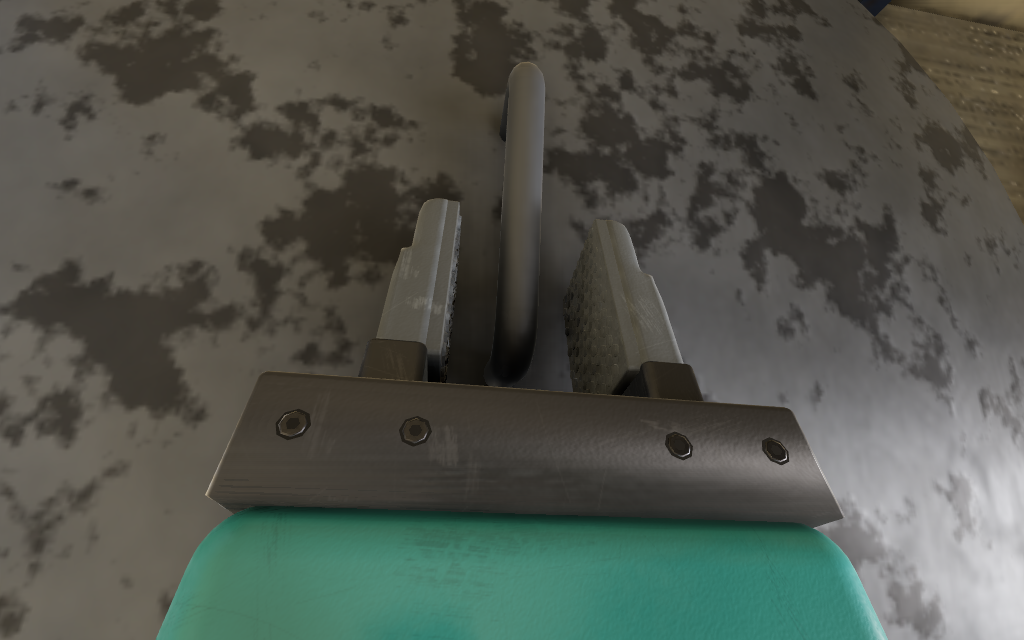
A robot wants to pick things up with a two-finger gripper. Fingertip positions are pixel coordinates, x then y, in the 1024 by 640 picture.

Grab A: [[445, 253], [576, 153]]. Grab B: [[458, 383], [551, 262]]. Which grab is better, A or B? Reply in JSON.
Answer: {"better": "A", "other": "slips"}

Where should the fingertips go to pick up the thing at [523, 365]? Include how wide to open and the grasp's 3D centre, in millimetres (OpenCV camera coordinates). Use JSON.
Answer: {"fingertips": [[463, 236], [559, 245]], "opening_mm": 34, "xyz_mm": [0, -28, 144]}

